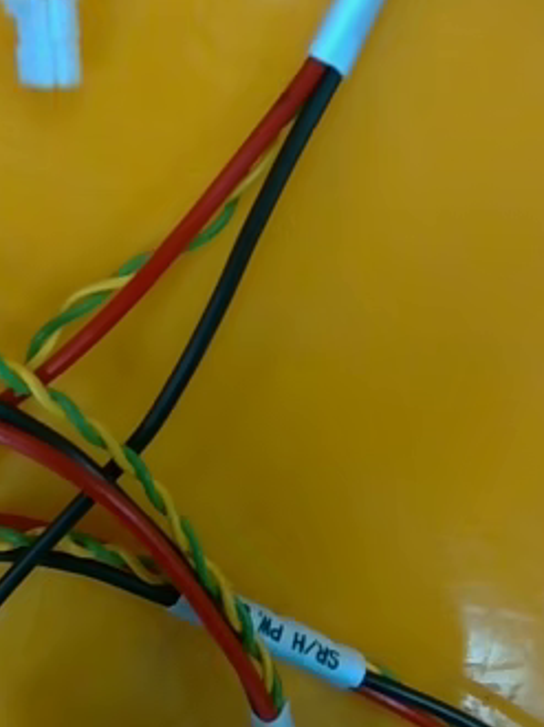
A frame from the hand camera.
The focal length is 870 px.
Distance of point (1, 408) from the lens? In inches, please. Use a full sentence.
Point (1, 408) is at a depth of 3.3 inches.
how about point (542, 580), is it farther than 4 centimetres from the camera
Yes
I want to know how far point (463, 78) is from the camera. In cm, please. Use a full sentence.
Measured from the camera, point (463, 78) is 8.3 centimetres away.
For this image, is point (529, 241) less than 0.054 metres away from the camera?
No
